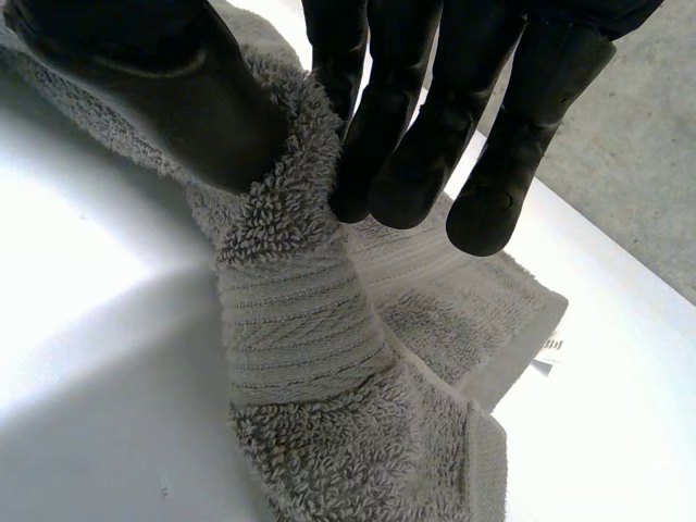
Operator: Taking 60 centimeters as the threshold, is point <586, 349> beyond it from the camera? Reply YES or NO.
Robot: NO
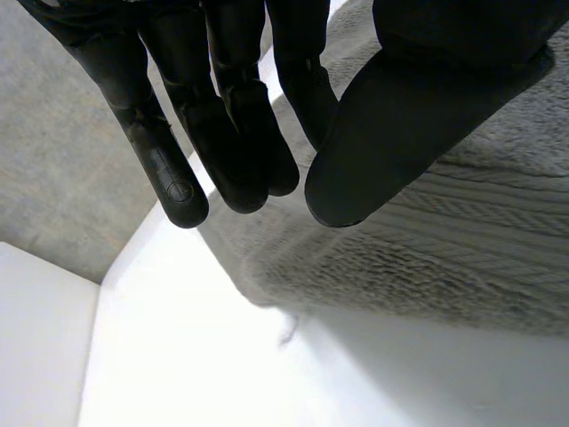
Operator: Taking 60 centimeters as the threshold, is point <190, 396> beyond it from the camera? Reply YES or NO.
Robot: NO
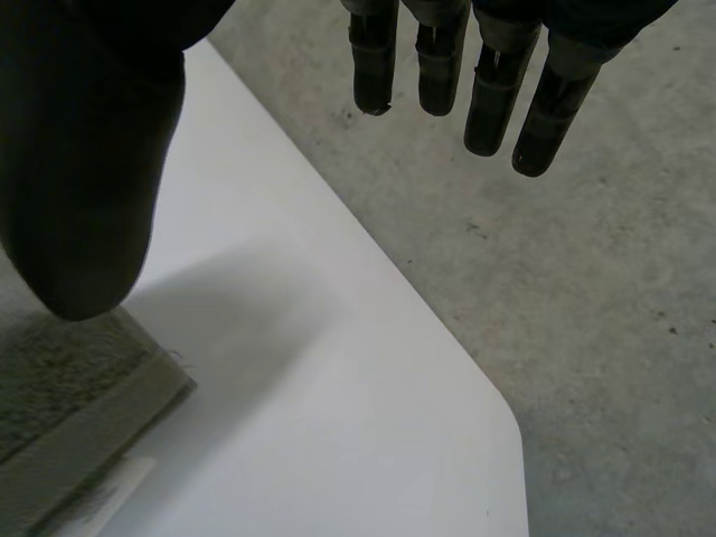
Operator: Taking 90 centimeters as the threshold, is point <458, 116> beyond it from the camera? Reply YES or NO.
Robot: NO
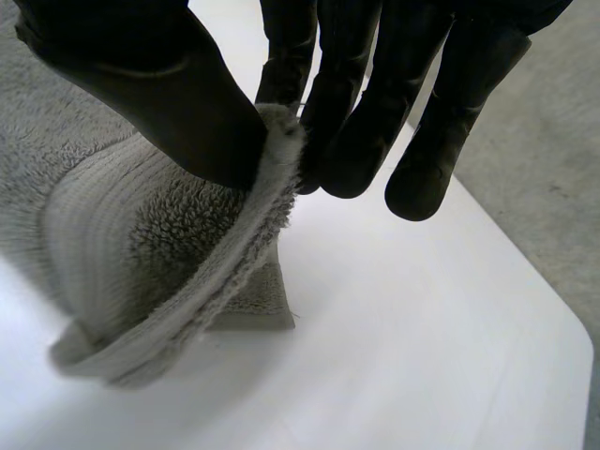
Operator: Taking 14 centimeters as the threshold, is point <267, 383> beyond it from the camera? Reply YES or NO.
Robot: YES
